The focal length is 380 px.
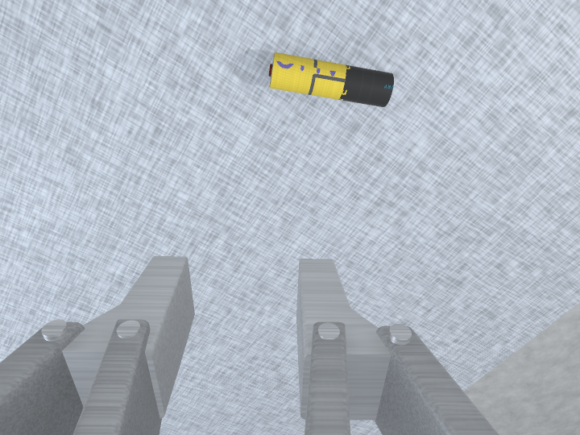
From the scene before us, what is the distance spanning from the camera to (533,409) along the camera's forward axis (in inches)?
75.19

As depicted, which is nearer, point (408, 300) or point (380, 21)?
point (380, 21)

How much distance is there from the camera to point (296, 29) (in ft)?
0.659

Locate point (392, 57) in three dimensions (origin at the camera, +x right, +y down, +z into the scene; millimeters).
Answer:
(57, -89, 210)

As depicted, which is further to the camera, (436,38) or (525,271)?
(525,271)

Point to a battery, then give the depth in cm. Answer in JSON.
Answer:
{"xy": [330, 80], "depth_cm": 19.7}

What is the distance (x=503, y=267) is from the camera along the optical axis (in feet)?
0.934

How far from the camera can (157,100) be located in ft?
0.709

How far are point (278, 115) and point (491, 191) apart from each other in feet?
0.497

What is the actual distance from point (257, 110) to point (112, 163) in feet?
0.315

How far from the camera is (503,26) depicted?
204 mm

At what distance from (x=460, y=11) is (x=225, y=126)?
142 mm

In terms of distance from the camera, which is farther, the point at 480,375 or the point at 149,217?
the point at 480,375

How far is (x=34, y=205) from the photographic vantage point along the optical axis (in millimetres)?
245

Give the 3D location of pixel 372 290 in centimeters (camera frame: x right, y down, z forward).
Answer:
(6.4, 5.6, 29.1)

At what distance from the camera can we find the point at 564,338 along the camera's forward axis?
65.49 inches

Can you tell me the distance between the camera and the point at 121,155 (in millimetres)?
231

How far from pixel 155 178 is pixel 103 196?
0.038m
